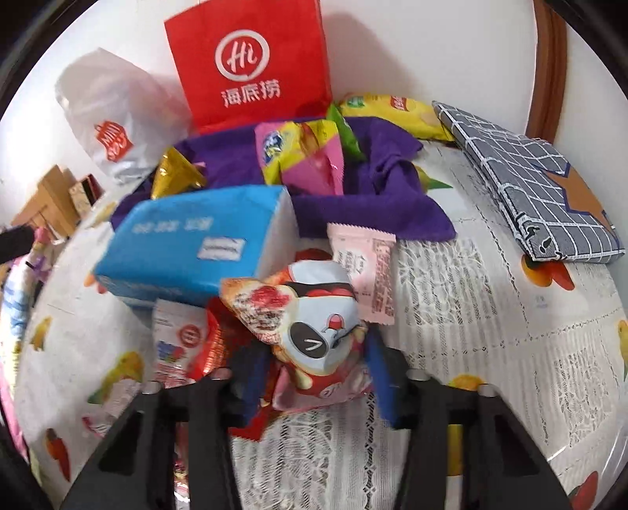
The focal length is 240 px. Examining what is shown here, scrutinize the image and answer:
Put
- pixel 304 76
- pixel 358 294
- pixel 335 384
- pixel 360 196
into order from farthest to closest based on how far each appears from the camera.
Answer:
pixel 304 76
pixel 360 196
pixel 358 294
pixel 335 384

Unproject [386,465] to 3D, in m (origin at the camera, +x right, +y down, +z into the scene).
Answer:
(0.037, 0.108, 0.095)

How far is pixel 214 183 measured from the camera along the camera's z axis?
277mm

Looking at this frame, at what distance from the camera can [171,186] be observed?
0.232 meters

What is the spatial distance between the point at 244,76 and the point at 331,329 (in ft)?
1.172

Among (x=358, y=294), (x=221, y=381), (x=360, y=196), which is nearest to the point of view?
(x=221, y=381)

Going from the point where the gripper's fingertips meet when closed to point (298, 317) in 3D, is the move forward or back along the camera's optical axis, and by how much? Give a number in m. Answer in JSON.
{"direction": "back", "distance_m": 0.038}

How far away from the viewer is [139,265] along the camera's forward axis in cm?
12.5

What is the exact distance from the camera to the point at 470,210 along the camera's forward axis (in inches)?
8.04

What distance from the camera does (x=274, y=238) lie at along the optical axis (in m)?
0.137

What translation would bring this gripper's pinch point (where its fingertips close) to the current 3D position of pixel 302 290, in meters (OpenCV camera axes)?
(-0.008, -0.027, -0.033)

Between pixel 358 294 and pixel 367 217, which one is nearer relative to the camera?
pixel 358 294

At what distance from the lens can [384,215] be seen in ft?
0.584

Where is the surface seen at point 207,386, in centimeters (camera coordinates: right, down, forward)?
(-3.7, 3.9, 6.7)

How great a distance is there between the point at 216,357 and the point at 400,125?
14.23 inches

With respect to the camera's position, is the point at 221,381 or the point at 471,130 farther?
the point at 471,130

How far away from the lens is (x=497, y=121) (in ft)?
1.118

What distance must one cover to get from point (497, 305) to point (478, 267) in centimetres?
3.6

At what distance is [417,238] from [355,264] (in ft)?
0.224

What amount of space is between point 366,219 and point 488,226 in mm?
127

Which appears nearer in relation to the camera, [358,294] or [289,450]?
[289,450]

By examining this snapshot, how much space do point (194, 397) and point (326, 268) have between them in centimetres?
7.4

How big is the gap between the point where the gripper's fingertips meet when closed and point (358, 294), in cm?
3.7

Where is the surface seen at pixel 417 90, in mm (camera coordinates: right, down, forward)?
(185, -335, 338)

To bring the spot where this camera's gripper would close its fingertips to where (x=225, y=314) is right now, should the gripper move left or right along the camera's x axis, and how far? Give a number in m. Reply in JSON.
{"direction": "left", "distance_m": 0.050}

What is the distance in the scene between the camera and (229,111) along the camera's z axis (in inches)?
11.90

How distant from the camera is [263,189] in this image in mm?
154
